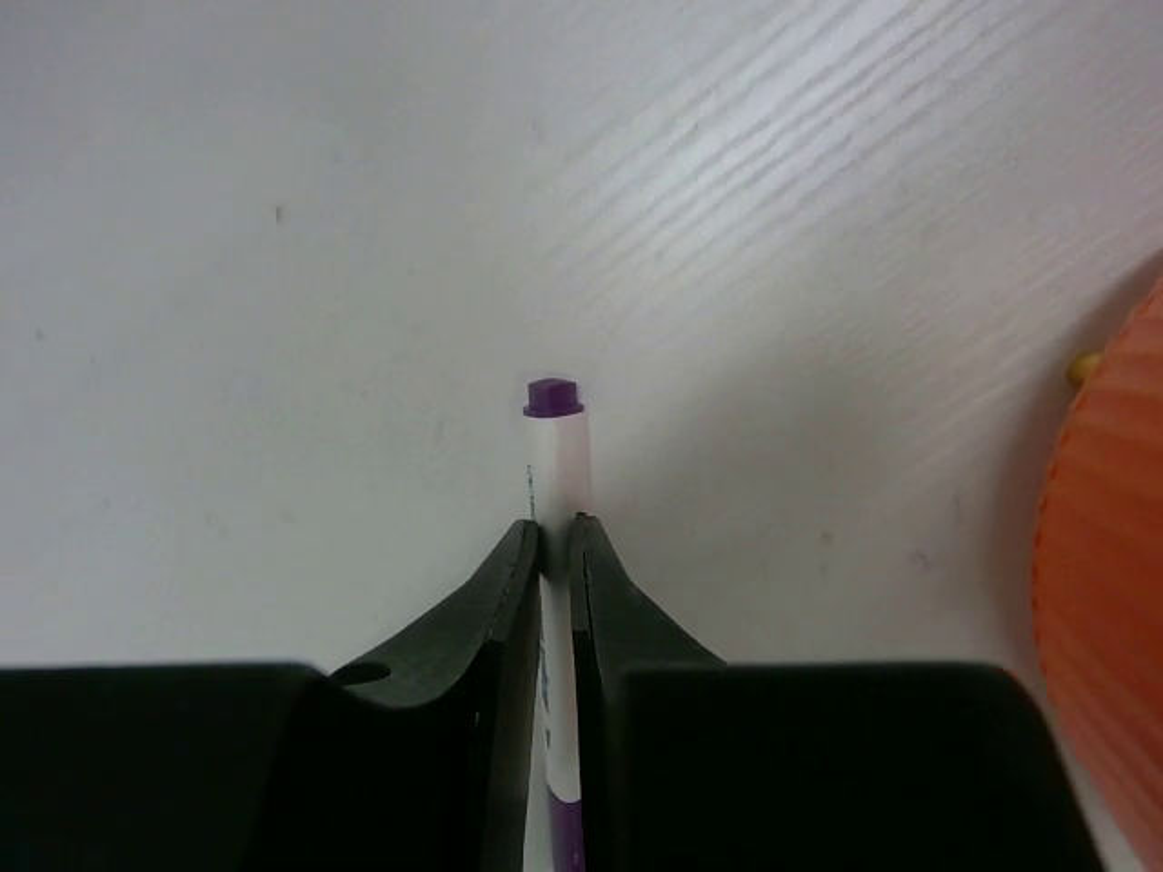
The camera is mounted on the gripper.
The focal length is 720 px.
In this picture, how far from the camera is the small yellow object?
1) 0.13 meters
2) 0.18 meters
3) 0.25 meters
1
